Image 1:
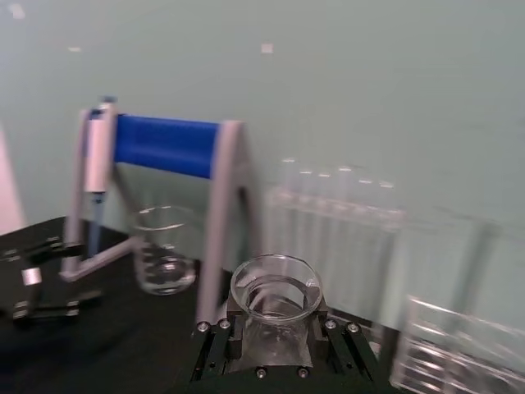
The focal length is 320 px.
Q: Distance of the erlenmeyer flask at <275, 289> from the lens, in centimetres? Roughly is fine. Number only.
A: 17
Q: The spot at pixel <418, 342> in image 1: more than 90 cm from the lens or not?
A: no
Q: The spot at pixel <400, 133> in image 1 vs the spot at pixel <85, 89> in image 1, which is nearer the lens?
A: spot at pixel <400, 133> in image 1
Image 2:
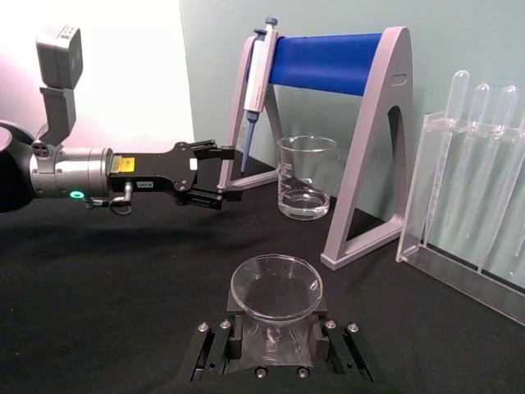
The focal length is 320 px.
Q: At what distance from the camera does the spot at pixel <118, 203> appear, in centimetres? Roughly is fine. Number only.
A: 35
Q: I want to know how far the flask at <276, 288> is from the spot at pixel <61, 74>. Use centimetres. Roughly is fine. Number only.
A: 25
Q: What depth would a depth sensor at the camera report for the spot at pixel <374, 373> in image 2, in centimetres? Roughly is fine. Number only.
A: 12
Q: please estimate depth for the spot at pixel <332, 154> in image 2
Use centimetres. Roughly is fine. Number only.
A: 49
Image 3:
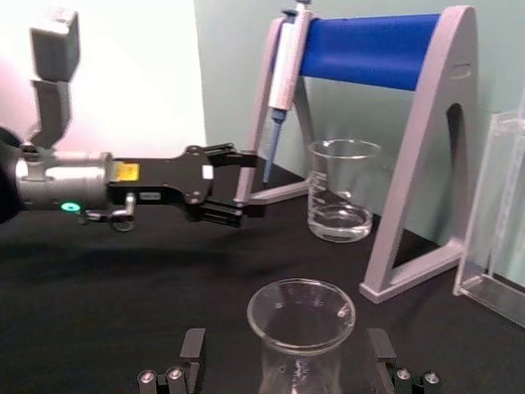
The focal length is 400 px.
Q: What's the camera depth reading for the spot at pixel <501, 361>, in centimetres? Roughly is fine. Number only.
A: 32
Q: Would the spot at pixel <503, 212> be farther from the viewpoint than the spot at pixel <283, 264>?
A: no
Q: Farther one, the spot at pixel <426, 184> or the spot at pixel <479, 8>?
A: spot at pixel <426, 184>
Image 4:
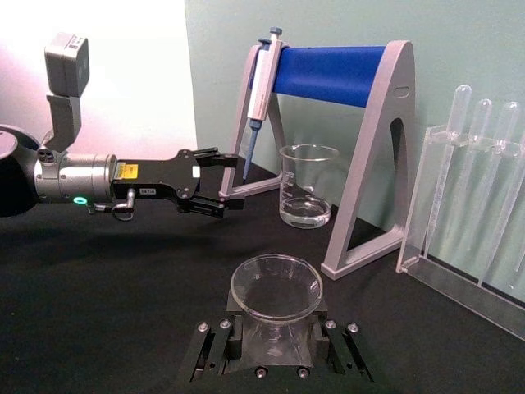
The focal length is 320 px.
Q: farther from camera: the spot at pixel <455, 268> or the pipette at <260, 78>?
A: pipette at <260, 78>
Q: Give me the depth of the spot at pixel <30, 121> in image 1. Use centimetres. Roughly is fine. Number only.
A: 75
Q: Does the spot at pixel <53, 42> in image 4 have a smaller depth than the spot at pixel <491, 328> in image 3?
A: yes
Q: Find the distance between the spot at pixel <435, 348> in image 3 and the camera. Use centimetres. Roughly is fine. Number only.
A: 34
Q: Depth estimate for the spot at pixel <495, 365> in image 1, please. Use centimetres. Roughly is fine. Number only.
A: 37
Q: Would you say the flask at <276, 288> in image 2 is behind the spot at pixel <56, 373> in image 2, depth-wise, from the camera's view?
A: no
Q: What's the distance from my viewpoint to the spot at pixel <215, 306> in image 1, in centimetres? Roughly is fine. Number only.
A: 41
